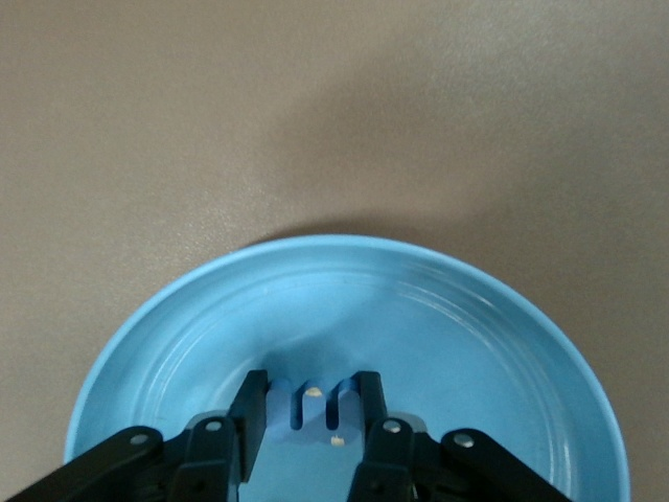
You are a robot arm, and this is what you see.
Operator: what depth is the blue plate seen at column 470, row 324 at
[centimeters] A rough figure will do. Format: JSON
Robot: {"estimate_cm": 15}
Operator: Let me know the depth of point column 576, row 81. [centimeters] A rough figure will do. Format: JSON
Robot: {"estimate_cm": 14}
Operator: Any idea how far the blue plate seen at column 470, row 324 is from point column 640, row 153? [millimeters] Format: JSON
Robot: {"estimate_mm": 87}
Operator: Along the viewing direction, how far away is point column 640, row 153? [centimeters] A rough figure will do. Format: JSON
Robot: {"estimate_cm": 15}
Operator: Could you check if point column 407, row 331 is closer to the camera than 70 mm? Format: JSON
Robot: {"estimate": false}
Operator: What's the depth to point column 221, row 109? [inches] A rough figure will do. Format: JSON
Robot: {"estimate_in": 6}
